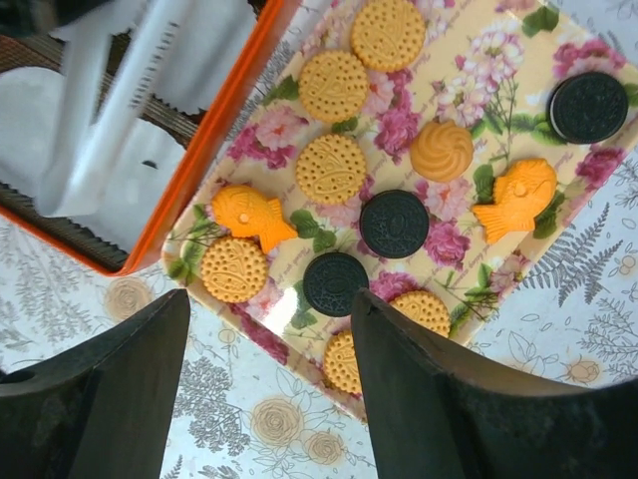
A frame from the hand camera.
Would the floral tray @ (504, 47) appear on the right or left if this photo were shown unmirrored?
Answer:
right
Would the floral tray @ (504, 47) get closer to the centre if the camera's view shifted left?
Answer:
no
If paint floods the photo upward from the bottom, does the round tan cookie @ (388, 27) stay clear of it longer than the black cookie @ (335, 279)?
Answer:
yes
